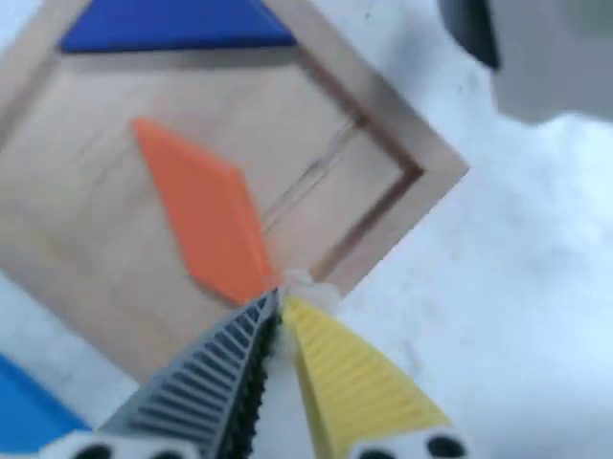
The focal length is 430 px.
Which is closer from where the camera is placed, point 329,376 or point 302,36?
point 329,376

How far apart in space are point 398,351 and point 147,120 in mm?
111

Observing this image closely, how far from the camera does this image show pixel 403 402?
8.6 cm

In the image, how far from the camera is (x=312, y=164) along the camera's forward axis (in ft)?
0.449

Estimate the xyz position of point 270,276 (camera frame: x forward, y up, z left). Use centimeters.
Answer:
(13.0, -1.4, 1.1)

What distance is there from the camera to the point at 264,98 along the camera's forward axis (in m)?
0.134

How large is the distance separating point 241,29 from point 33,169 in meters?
0.080

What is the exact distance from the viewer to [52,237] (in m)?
0.141

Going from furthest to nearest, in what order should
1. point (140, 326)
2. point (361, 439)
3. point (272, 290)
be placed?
point (140, 326) → point (272, 290) → point (361, 439)

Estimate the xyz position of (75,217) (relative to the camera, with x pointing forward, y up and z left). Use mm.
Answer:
(141, 4, 75)

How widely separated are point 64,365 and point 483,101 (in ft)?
0.539

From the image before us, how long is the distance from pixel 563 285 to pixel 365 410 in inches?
3.77

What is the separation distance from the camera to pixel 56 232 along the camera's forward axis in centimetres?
14.1

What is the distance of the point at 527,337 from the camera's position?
14.6 centimetres

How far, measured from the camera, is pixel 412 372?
0.488ft

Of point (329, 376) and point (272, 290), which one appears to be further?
point (272, 290)

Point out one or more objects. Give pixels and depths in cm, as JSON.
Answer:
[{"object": "corner triangle", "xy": [172, 25], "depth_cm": 12.4}, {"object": "parallelogram", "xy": [200, 216], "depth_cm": 12.8}]

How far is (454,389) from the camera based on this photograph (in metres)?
0.149
